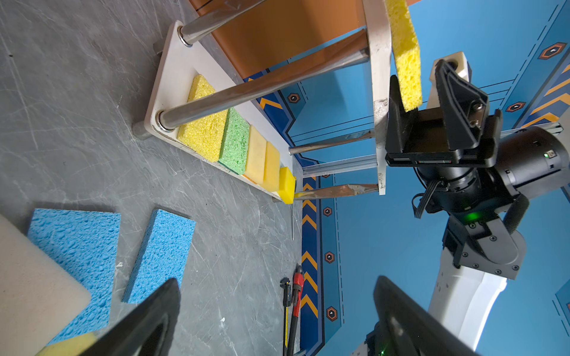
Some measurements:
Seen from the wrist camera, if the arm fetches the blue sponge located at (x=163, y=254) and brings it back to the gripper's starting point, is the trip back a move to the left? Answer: no
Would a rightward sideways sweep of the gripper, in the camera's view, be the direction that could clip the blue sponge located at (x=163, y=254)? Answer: no
